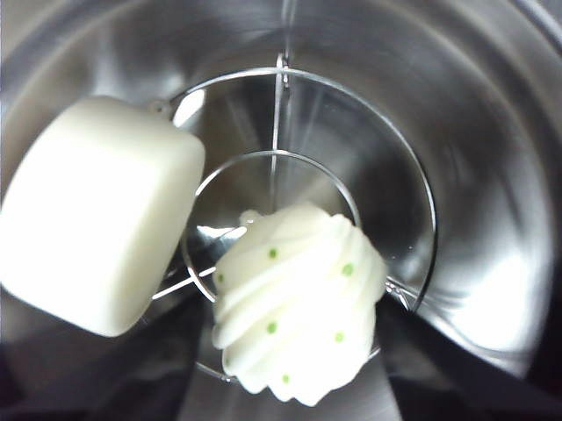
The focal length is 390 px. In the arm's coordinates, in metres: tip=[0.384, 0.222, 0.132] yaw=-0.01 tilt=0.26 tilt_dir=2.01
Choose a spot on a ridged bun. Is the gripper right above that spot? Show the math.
Ridged bun: at (299, 303)
Spot straight below the gripper: (291, 304)
Error right in the picture: about 0.004 m
Error up in the picture: about 0.009 m
Picture right, in the arm's axes = (cos(yaw), sin(yaw)) = (cos(-0.01), sin(-0.01)) = (1.000, -0.010)
Picture up, in the arm's axes = (-sin(yaw), cos(yaw)) = (0.010, 1.000)
Move = error right * picture right + error up * picture up = 0.004 * (1.000, -0.010) + 0.009 * (0.010, 1.000) = (0.004, 0.009) m
New position = tip + move = (0.384, 0.222) + (0.004, 0.009) = (0.388, 0.231) m
Distance to move = sqrt(0.004^2 + 0.009^2) = 0.010 m
Lined up (within 0.02 m)? 0.010 < 0.02, so yes
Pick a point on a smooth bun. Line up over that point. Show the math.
Smooth bun: at (97, 215)
Spot straight below the gripper: (291, 304)
Error right in the picture: about -0.040 m
Error up in the picture: about 0.033 m
Picture right, in the arm's axes = (cos(yaw), sin(yaw)) = (cos(-0.01), sin(-0.01)) = (1.000, -0.010)
Picture up, in the arm's axes = (-sin(yaw), cos(yaw)) = (0.010, 1.000)
Move = error right * picture right + error up * picture up = -0.040 * (1.000, -0.010) + 0.033 * (0.010, 1.000) = (-0.040, 0.033) m
New position = tip + move = (0.384, 0.222) + (-0.040, 0.033) = (0.344, 0.255) m
Distance to move = sqrt((-0.040)^2 + 0.033^2) = 0.052 m
Lined up before moving (within 0.02 m)? 0.052 >= 0.02, so no
